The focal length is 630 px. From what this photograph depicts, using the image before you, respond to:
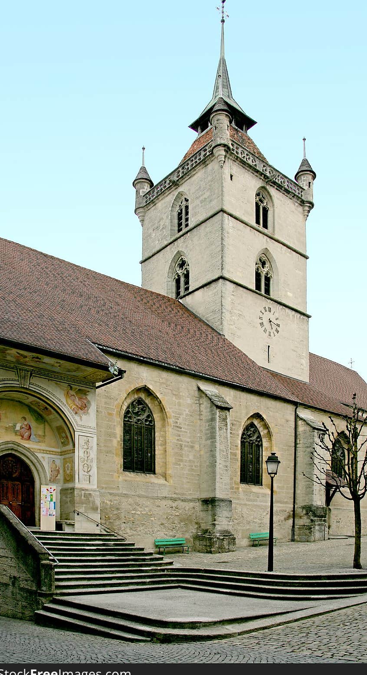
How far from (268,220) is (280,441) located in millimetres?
12377

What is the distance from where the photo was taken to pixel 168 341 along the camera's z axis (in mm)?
23344

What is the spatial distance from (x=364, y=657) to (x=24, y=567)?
6645 mm

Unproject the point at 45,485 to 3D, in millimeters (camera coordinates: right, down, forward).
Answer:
(-3710, 3983, 16835)

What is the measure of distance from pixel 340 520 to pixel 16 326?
1978 centimetres

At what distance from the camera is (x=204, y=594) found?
40.9 ft

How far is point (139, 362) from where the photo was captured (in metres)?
20.3

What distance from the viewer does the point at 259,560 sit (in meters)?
17.9

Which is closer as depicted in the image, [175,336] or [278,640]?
[278,640]

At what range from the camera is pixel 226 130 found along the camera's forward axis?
1184 inches

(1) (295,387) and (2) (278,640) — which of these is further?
(1) (295,387)

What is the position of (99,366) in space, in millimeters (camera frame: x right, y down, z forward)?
(-2192, 751, 16481)

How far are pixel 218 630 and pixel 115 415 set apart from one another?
11141 millimetres

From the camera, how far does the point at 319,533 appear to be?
24.7 meters

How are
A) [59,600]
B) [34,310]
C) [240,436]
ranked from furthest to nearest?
1. [240,436]
2. [34,310]
3. [59,600]

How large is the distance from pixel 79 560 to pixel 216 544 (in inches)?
295

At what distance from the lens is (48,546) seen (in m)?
14.2

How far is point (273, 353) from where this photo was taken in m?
29.9

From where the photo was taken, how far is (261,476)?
24617 mm

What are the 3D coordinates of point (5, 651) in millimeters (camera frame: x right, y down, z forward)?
(-2210, 3911, 7807)

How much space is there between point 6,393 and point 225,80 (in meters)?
27.8
